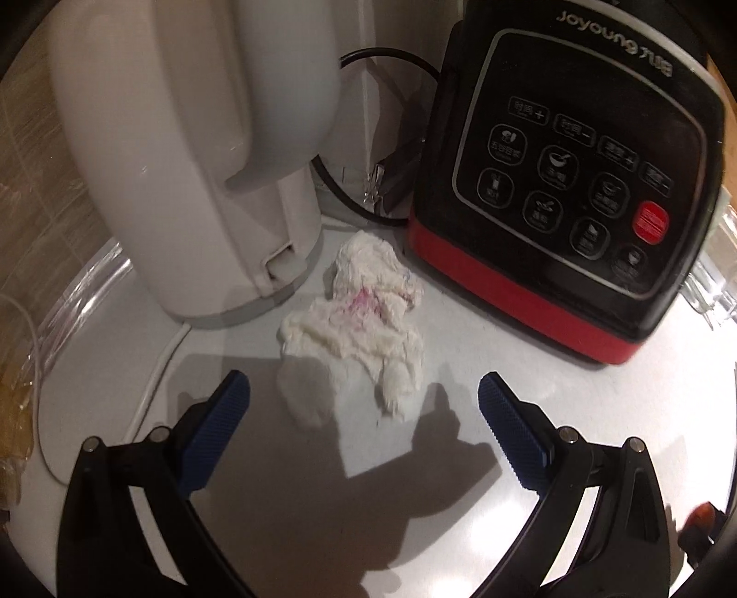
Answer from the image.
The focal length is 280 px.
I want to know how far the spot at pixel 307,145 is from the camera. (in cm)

7.1 centimetres

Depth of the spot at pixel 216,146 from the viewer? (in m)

0.089 metres

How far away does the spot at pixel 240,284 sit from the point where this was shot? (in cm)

14.8 centimetres

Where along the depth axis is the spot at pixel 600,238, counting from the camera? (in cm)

9.2 centimetres

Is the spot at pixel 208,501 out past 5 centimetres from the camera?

yes

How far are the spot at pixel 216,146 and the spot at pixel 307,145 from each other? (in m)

0.049 metres

